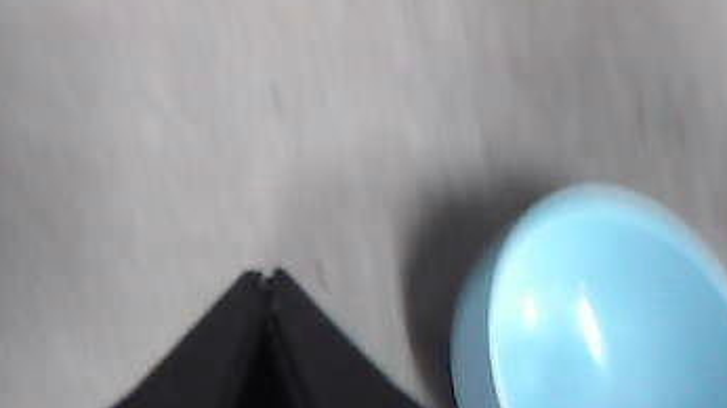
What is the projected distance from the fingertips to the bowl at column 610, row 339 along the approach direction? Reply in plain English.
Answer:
The along-axis distance from the fingertips to the bowl works out to 209 millimetres.
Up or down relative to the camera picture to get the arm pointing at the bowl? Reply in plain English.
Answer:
Pointing the TCP at the bowl means moving it in the image down.
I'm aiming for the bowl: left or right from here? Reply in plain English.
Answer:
For alignment with the bowl, the direction of travel is right.
